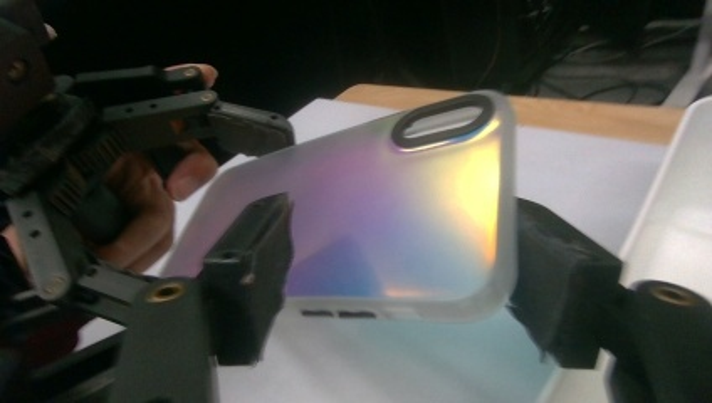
Query: What is the true 3D distance from point (86, 172) to point (358, 383)? No need to be exact.
Result: about 0.21 m
Query: Which one is more in the foreground, point (576, 321) or point (375, 368)?
Result: point (576, 321)
Query: Depth to point (86, 172), please. No need to be exact.
Result: about 0.16 m
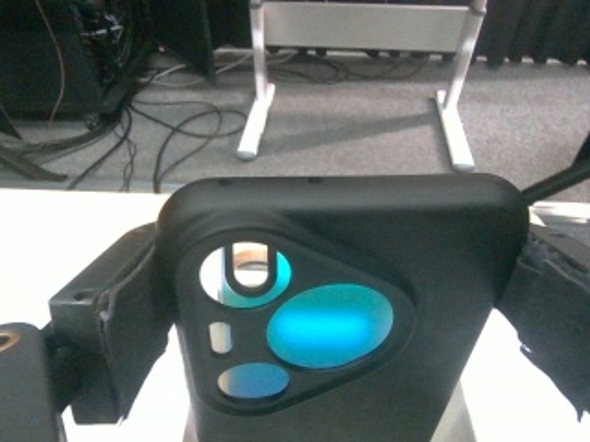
Query: What is the true 3D distance from point (135, 168) to the black phone case located at (342, 229)? No need to be exact.
Result: about 1.45 m
Query: Which one is more in the foreground, point (423, 35) or the black phone case located at (342, 229)?
Result: the black phone case located at (342, 229)
Query: Depth to point (382, 415), please. No need to be exact.
Result: about 0.11 m
